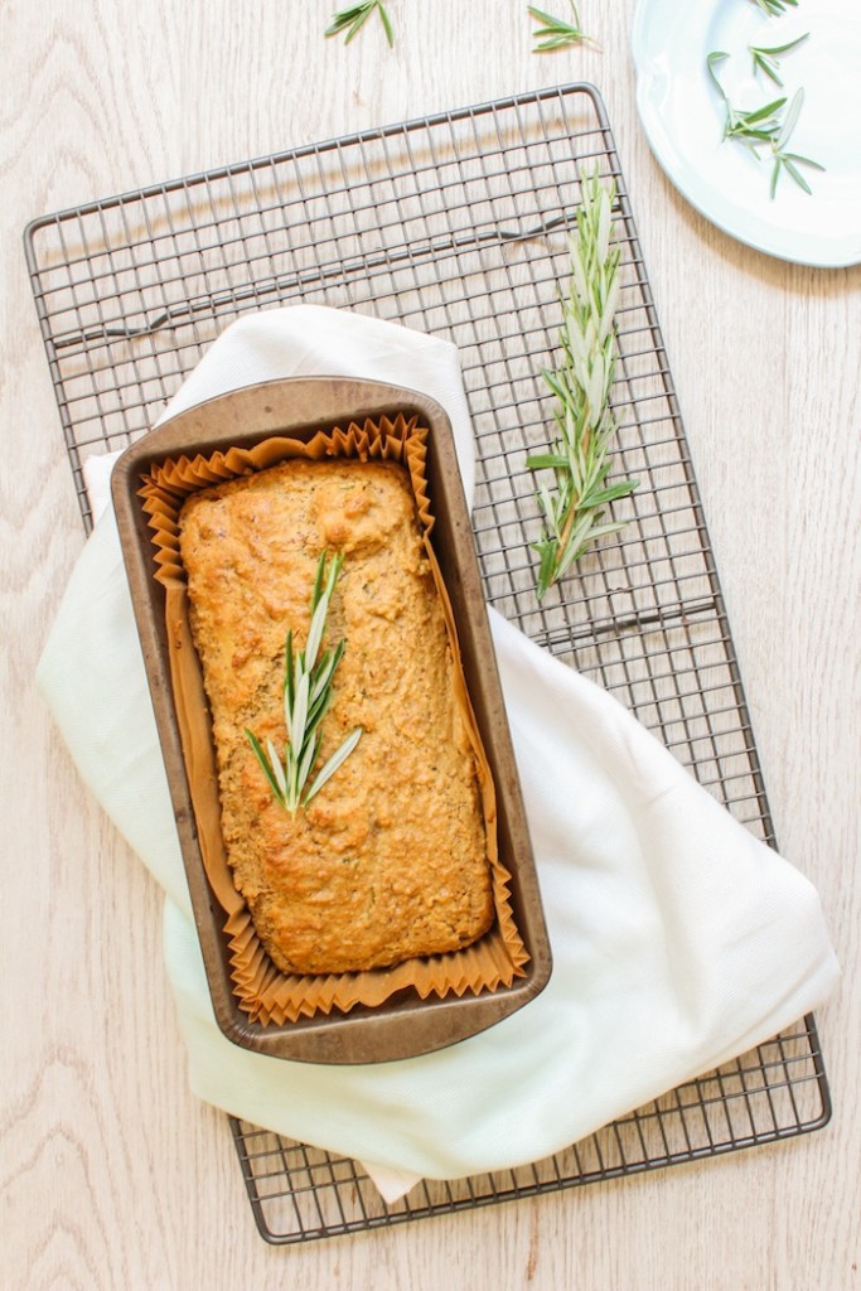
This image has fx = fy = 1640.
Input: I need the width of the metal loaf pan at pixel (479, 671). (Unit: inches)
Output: About 5 in
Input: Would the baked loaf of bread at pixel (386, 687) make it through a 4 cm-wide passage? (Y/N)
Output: N
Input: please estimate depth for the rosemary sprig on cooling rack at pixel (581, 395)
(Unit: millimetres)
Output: About 668 mm
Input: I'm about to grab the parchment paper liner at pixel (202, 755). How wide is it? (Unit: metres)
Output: About 0.11 m
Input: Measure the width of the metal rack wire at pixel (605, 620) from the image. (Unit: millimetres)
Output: About 253 mm
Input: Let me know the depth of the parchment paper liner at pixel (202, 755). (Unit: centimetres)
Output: About 60 cm
